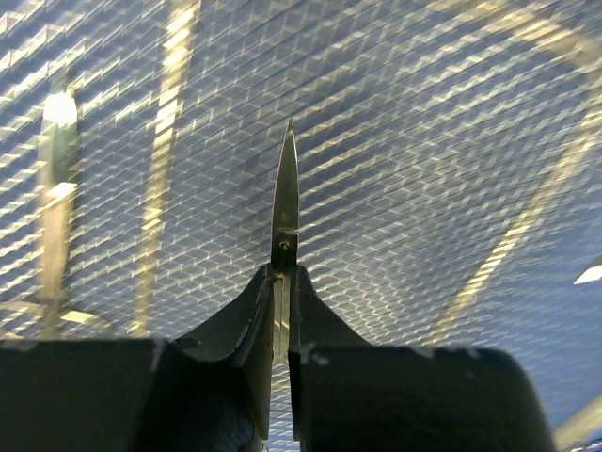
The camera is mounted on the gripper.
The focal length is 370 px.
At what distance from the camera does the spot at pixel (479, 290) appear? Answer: It's about 18.8 centimetres away.
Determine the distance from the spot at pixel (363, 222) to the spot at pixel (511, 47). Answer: About 8.1 centimetres.
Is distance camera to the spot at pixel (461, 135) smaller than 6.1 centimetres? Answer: no
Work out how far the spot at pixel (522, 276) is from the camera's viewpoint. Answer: Roughly 18.5 centimetres from the viewpoint.
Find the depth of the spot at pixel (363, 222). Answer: Approximately 15.8 centimetres.
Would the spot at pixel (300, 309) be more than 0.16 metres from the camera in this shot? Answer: no
